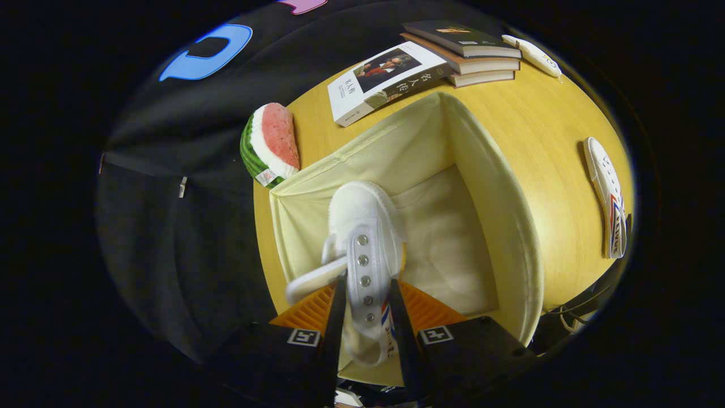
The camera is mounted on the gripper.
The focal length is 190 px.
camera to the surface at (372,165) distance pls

174 mm

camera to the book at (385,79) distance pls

264 mm

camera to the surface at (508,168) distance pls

85 mm

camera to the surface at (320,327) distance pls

77 mm

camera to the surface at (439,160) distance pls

217 mm

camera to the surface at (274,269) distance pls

482 mm

